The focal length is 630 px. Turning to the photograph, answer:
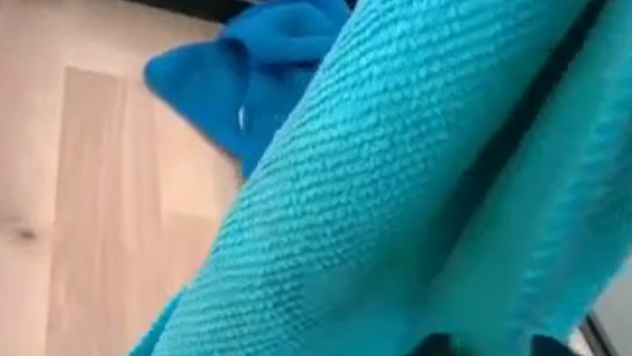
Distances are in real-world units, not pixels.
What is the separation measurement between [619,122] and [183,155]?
28.7cm

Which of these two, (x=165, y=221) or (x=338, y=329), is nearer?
(x=338, y=329)

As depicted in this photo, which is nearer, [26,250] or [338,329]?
[338,329]

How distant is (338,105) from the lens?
0.316ft

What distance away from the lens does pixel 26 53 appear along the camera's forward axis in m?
0.37

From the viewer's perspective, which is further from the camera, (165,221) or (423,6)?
(165,221)

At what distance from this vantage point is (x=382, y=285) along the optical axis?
4.15 inches

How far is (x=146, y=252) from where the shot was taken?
11.54 inches

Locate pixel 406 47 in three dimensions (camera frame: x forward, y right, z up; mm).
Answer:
(91, 13, 18)

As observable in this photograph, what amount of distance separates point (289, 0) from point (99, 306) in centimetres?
25.8

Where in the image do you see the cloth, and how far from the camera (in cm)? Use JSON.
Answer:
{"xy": [468, 229], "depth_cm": 10.5}

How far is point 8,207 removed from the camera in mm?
289

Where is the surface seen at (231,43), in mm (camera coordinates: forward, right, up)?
(420, -50, 83)

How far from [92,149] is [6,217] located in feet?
0.19

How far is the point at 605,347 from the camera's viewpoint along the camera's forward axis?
0.34 m

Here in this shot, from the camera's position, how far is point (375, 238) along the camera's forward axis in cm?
9.9

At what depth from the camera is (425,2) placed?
8.9cm
